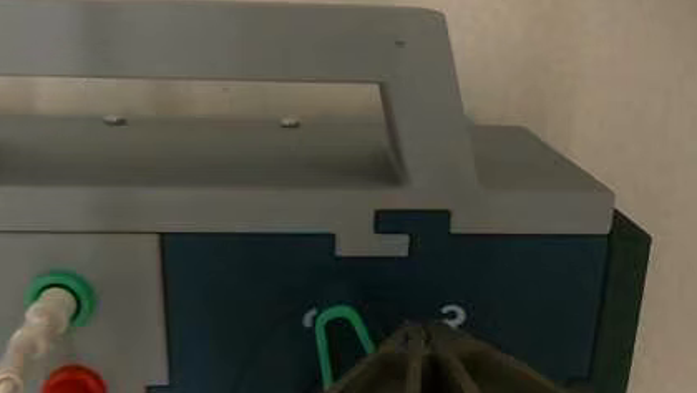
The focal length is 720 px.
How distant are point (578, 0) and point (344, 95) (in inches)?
3.20

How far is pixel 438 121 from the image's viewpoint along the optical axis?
0.153 m

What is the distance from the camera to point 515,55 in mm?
235

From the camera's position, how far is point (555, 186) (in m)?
0.162

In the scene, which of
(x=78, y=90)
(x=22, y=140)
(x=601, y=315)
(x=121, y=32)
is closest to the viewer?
(x=121, y=32)

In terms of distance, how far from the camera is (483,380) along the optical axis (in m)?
0.110

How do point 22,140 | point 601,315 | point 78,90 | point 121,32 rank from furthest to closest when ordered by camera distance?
point 78,90
point 22,140
point 601,315
point 121,32

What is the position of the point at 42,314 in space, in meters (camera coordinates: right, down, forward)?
(-0.061, 0.024, 0.145)

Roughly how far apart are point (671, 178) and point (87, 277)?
196 millimetres

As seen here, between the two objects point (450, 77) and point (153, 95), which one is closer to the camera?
point (450, 77)

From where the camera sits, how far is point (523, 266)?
162 mm

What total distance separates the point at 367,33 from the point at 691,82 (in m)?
0.146

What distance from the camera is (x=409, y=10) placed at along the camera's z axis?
0.151 metres

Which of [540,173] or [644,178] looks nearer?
[540,173]

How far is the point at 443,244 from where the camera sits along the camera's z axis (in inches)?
6.31

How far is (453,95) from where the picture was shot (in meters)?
0.152

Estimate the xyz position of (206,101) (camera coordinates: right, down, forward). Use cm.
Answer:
(-4.5, -3.0, 23.6)

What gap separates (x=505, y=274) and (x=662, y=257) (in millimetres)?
125

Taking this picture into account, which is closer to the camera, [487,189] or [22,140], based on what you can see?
[487,189]

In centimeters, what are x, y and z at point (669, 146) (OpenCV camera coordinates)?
(11.2, -1.7, 24.7)

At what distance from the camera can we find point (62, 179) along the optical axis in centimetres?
15.7

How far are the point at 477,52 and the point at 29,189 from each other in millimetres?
144

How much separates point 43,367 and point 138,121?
0.081m
